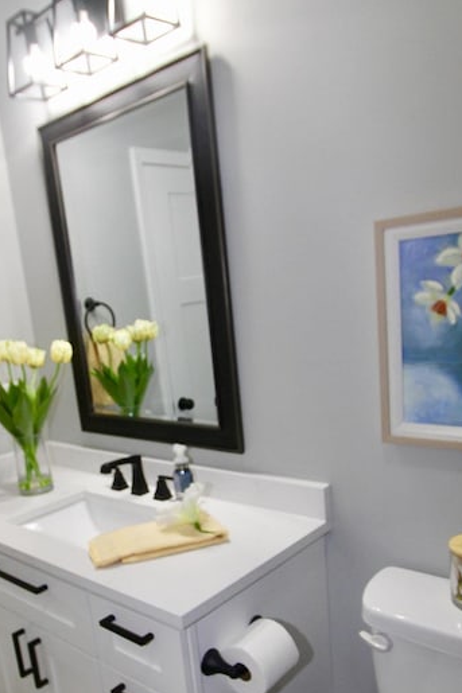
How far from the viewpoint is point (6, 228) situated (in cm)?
219

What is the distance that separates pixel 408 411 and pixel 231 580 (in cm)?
51

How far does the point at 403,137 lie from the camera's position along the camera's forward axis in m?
1.27

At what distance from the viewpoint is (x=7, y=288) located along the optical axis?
7.11ft

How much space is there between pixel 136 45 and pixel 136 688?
155 centimetres

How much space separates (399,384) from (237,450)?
1.67 feet

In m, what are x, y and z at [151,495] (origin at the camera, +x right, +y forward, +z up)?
(-0.24, 1.74, -0.45)

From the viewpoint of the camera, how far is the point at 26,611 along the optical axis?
4.86 feet

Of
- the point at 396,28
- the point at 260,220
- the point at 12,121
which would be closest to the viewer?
the point at 396,28

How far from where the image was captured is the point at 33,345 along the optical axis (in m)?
2.24

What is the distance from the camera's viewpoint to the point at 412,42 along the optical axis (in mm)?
1252

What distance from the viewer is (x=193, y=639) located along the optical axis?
108 cm

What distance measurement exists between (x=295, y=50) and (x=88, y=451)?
1326 mm

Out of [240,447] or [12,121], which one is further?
[12,121]

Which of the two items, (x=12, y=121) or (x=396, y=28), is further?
(x=12, y=121)

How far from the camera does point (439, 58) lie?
1218mm

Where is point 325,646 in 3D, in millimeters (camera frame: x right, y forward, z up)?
(245, 1455, -777)

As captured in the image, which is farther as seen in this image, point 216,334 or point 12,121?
point 12,121

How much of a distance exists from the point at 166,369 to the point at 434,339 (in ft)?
2.63

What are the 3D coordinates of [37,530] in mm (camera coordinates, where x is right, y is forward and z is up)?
(-535, 1592, -512)

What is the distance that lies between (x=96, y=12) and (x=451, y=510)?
1.50 metres

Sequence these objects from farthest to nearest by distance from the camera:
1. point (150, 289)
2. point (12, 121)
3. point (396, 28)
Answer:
point (12, 121), point (150, 289), point (396, 28)

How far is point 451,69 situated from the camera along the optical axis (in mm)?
1204
